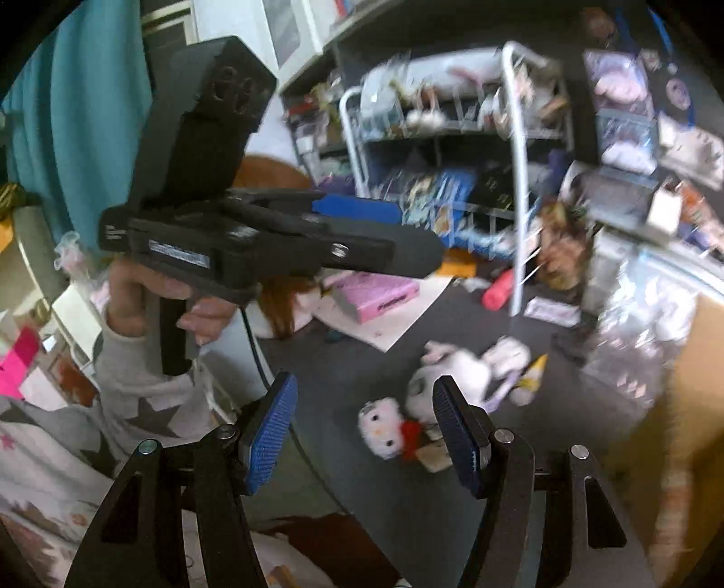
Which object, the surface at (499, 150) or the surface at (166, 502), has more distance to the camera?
The surface at (499, 150).
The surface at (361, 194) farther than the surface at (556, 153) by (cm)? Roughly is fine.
24 centimeters.
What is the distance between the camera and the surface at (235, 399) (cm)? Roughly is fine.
107 centimeters.
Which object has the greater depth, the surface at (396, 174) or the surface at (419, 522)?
The surface at (396, 174).
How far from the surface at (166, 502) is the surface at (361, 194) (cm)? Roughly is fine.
57 centimeters.
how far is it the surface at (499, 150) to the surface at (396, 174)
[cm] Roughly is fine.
23 centimeters.
